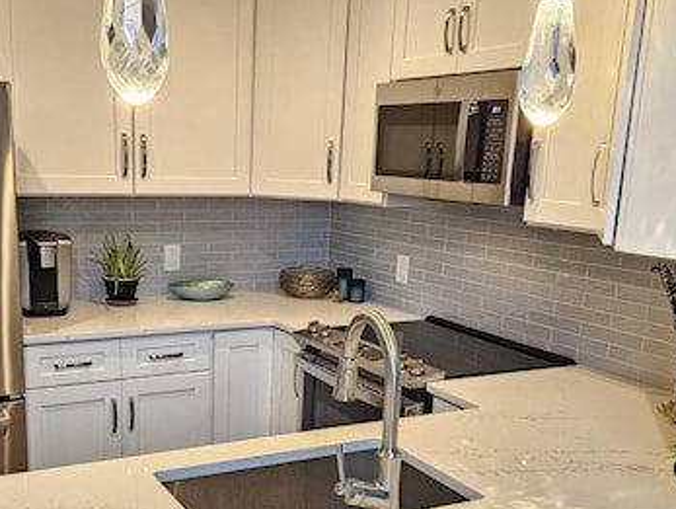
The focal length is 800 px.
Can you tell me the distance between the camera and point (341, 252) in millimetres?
3925

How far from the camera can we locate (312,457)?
70.7 inches

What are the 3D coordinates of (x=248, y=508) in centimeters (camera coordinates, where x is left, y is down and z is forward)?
(18, 52, 157)

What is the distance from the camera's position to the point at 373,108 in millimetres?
3132

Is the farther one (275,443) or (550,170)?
(550,170)

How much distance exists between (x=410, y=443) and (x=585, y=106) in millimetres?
1096

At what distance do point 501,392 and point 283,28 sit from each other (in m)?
1.82

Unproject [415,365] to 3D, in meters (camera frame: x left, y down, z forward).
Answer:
(-0.24, 0.35, 2.51)

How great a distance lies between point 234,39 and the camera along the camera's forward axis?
132 inches

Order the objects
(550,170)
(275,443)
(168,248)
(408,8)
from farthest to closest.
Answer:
(168,248)
(408,8)
(550,170)
(275,443)

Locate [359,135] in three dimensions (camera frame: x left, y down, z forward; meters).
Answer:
(-0.08, -0.46, 3.21)

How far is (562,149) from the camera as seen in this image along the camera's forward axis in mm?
2391

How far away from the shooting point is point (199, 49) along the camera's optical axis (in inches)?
129

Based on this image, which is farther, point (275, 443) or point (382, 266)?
point (382, 266)

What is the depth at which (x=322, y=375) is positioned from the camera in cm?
280

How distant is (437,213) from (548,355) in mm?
818

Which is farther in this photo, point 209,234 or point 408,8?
point 209,234

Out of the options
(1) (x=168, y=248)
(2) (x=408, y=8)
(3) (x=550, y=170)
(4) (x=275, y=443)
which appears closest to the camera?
(4) (x=275, y=443)

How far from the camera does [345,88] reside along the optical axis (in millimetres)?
3267

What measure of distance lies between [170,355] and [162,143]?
871 millimetres

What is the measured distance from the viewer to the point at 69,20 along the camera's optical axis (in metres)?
3.01

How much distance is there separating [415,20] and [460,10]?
24 centimetres

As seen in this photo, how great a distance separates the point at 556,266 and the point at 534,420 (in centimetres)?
89
